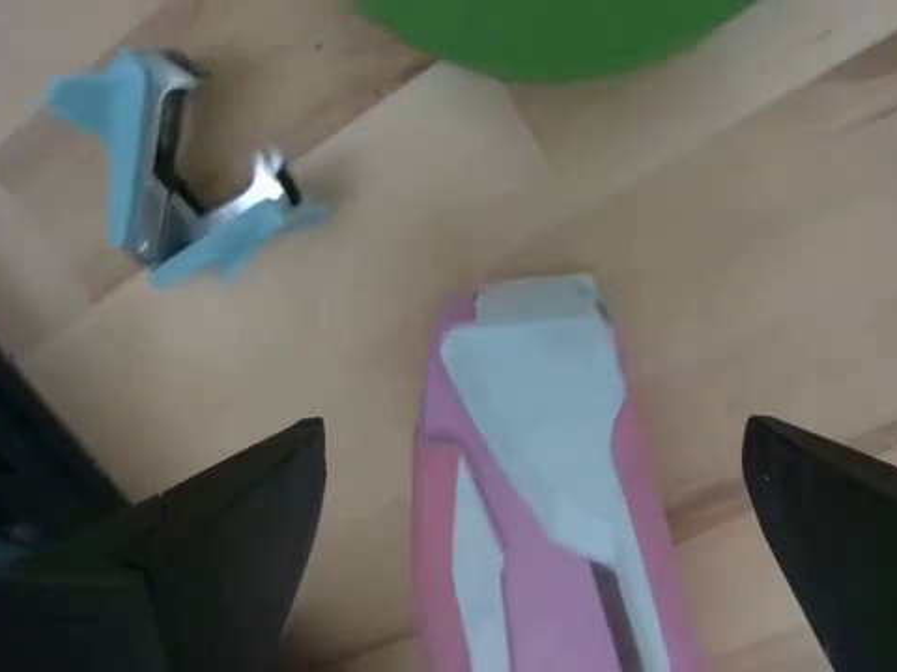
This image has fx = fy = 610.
If the pink stapler at [535, 469] were picked up and set down at the blue stapler remover at [167, 174], it would have traveled across the image to the left.
The way the pink stapler at [535, 469] must go, vertically in the frame, to land at the blue stapler remover at [167, 174] is up.
